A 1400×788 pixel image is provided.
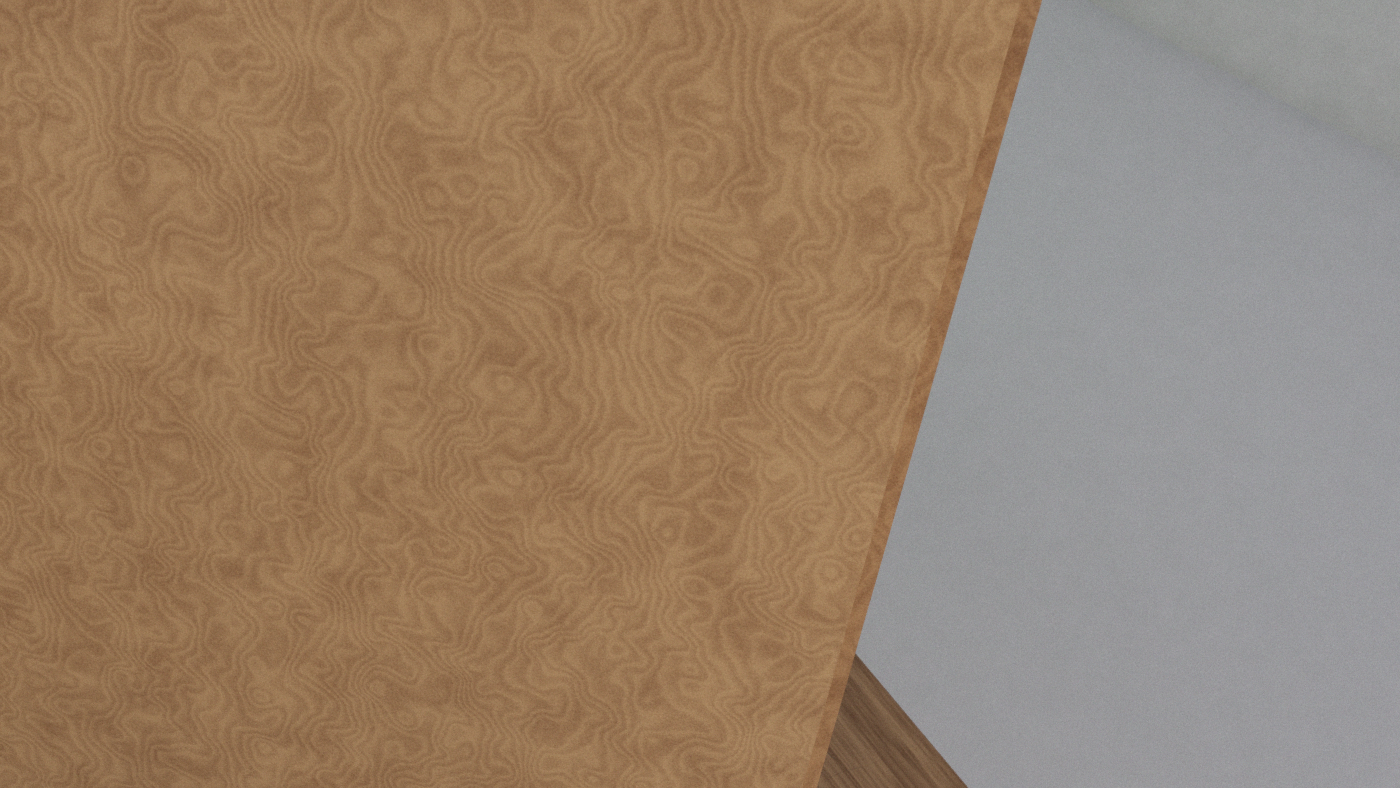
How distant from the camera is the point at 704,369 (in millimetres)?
390

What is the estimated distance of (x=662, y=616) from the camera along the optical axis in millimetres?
435

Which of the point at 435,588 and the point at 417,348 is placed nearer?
the point at 417,348

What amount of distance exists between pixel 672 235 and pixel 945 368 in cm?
219.0

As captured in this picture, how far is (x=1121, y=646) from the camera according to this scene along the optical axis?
219.8cm

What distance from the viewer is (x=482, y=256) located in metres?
0.385

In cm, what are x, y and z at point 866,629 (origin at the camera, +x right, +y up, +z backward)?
(18.3, -25.9, -216.2)

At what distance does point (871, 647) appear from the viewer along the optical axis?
7.027 feet

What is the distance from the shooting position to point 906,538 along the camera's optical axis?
228.2cm

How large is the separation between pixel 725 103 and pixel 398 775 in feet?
0.718

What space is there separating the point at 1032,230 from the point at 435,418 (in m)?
2.466

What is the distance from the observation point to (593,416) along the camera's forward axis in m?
0.404

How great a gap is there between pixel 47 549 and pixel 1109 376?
221.6 cm

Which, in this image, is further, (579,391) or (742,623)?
(742,623)

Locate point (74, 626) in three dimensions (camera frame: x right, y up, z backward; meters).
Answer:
(-0.155, -0.058, -0.486)

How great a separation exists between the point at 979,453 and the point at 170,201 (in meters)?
2.075

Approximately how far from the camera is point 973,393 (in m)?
2.506

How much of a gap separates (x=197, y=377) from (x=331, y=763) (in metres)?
0.121

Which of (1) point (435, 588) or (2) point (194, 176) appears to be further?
(1) point (435, 588)

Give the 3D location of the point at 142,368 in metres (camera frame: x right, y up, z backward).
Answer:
(-0.121, 0.006, -0.426)

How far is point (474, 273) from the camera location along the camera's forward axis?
38.8 centimetres
